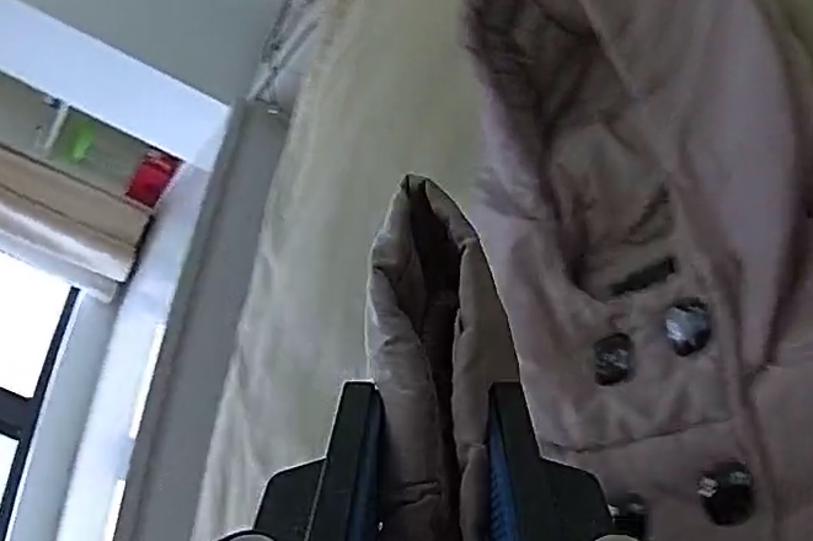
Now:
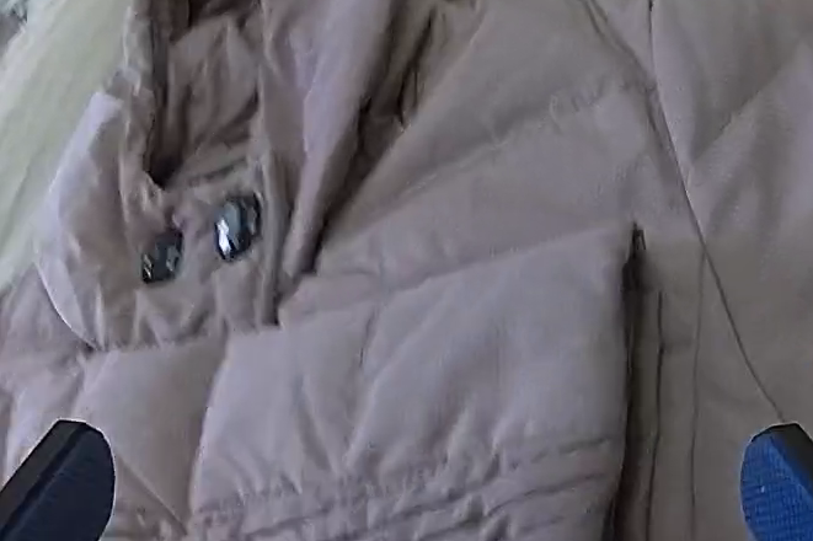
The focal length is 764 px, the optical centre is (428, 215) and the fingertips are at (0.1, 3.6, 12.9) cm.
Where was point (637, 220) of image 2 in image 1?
out of view
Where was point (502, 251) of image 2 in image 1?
out of view
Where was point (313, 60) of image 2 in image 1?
[723, 173]
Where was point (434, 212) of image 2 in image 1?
out of view
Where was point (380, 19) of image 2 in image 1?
[789, 134]
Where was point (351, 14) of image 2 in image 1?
[756, 130]
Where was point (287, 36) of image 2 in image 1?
[686, 150]
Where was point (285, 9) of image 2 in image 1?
[677, 124]
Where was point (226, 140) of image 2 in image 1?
[635, 241]
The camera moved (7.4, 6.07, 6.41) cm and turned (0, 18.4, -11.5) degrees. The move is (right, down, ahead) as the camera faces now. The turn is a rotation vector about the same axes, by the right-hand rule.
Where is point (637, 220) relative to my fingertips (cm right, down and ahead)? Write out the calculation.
In image 1: out of view, so can't triangulate
Depth by eye ≈ 18.8 cm
Right of the camera ≈ 5.3 cm
Down from the camera ≈ 0.1 cm
Offset = (right, down, depth) − fingertips = (5.3, 0.1, 18.8) − (0.1, 3.6, 12.9) = (5.2, -3.5, 5.9) cm
Between the fingers? no
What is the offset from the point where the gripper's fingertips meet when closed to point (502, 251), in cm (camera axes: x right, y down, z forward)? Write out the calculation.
In image 1: out of view, so can't triangulate
Depth by eye ≈ 21.1 cm
Right of the camera = (x − centre x) × depth ÷ focal length = (502 − 428) × 21.1 ÷ 764 = 2.0 cm
Down from the camera = (y − centre y) × depth ÷ focal length = (251 − 215) × 21.1 ÷ 764 = 1.0 cm
Offset = (right, down, depth) − fingertips = (2.0, 1.0, 21.1) − (0.1, 3.6, 12.9) = (1.9, -2.6, 8.2) cm
Between the fingers? no
